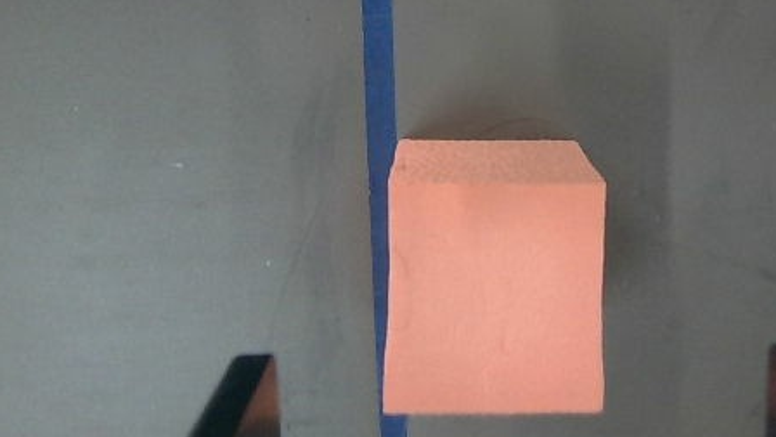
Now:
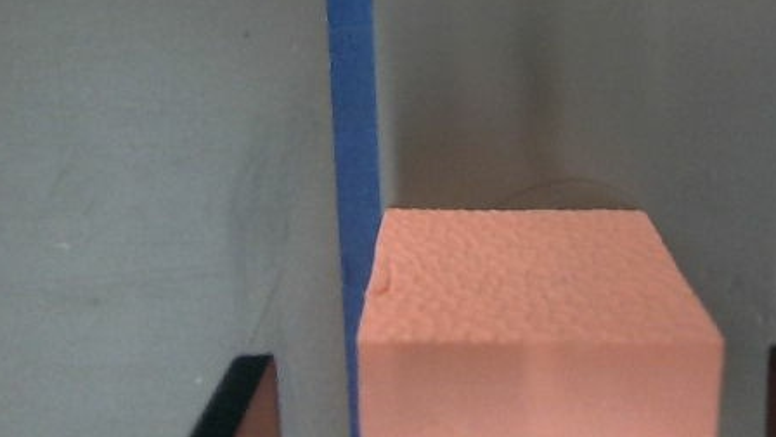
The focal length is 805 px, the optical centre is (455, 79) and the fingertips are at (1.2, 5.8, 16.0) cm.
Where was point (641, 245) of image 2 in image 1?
[569, 153]
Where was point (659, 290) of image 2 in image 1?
[574, 169]
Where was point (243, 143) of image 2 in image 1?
[304, 93]
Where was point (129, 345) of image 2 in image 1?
[221, 236]
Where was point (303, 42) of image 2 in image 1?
[346, 25]
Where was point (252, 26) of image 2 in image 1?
[311, 14]
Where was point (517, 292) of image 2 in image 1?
[484, 170]
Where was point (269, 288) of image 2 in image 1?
[319, 195]
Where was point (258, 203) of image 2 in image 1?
[313, 136]
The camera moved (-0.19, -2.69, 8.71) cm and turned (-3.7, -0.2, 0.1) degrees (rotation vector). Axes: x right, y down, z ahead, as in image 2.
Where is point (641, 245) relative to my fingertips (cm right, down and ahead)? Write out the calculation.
Match in image 1: (569, 153)
Lens distortion: small
With the camera's turn undone = (569, 153) rotated by (3.7, 0.2, -0.1) degrees = (572, 101)
Disparity in y = 101 − 245 = -144 px
Pixels from centre = 101 − 79 = 22 px
Depth = (focal length × move down − pixels from centre × move ahead) ÷ disparity = (805 × (-2.69) − 22 × 8.71) ÷ (-144) = (-2165.45 − 191.62) ÷ (-144) = -2357.07 ÷ (-144) = 16.4 cm
Right of the camera = (x − centre x) × depth ÷ focal length = (641 − 455) × 16.4 ÷ 805 = 3.8 cm
Down from the camera = (y − centre y) × depth ÷ focal length = (245 − 79) × 16.4 ÷ 805 = 3.4 cm
Offset = (right, down, depth) − fingertips = (3.8, 3.4, 16.4) − (1.2, 5.8, 16.0) = (2.6, -2.4, 0.4) cm
Is that point where the fingertips would close? no
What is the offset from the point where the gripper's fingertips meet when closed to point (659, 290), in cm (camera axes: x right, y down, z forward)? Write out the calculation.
Match in image 1: (574, 169)
Lens distortion: small
With the camera's turn undone = (574, 169) rotated by (3.7, 0.2, -0.1) degrees = (576, 116)
Disparity in y = 116 − 290 = -174 px
Pixels from centre = 116 − 79 = 37 px
Depth = (focal length × move down − pixels from centre × move ahead) ÷ disparity = (805 × (-2.69) − 37 × 8.71) ÷ (-174) = (-2165.45 − 322.27) ÷ (-174) = -2487.72 ÷ (-174) = 14.3 cm
Right of the camera = (x − centre x) × depth ÷ focal length = (659 − 455) × 14.3 ÷ 805 = 3.6 cm
Down from the camera = (y − centre y) × depth ÷ focal length = (290 − 79) × 14.3 ÷ 805 = 3.7 cm
Offset = (right, down, depth) − fingertips = (3.6, 3.7, 14.3) − (1.2, 5.8, 16.0) = (2.4, -2.1, -1.7) cm
Is that point where the fingertips would close? no
